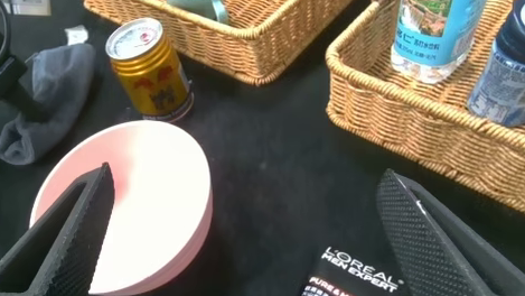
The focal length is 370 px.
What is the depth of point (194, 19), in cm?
38.0
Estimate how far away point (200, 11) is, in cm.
39.0
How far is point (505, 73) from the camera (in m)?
0.260
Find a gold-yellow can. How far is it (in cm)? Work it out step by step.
Pixel: (147, 66)
Endpoints: (125, 23), (174, 119)
Size in the image = √((174 - 125)² + (119 - 23)²) = 108 px
Real size ≈ 10.6 cm
Distance from the camera = focal length × real size / size in the image = 370 × 10.6 / 108 = 36.3 cm
